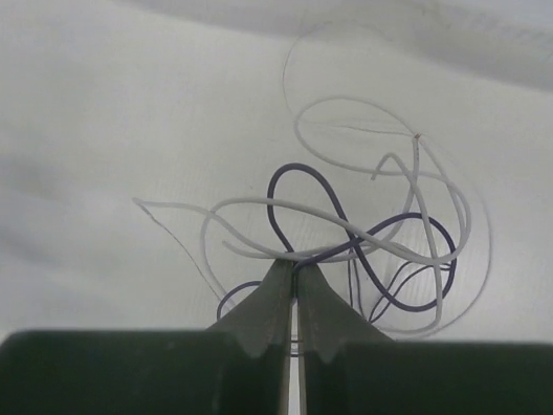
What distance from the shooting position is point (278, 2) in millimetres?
362

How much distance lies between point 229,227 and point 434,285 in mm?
174

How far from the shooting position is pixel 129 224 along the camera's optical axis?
1.214 ft

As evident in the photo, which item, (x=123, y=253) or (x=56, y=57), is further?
(x=56, y=57)

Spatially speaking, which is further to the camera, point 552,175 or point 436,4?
point 436,4

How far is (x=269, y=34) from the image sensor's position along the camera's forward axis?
361 mm

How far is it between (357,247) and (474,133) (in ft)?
0.428

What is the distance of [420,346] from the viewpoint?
33 mm

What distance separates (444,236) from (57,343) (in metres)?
0.319

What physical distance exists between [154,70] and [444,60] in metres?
0.253

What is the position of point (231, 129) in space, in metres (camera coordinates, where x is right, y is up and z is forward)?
(-0.038, 0.068, 0.360)

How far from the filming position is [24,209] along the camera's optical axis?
393 millimetres

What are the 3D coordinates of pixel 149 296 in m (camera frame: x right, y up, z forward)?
(-0.111, -0.077, 0.360)

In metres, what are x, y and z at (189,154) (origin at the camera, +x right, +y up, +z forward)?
(-0.076, 0.046, 0.365)

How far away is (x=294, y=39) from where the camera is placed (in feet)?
1.170

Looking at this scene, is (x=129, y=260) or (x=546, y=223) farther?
(x=129, y=260)

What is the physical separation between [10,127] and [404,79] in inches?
14.49

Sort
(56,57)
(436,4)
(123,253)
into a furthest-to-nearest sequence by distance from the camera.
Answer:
(56,57)
(123,253)
(436,4)

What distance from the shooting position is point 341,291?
1.074ft

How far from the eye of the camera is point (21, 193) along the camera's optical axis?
395 mm

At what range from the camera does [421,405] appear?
30mm

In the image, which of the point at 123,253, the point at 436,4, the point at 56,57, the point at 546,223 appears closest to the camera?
the point at 546,223

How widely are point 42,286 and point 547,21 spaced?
1.430ft
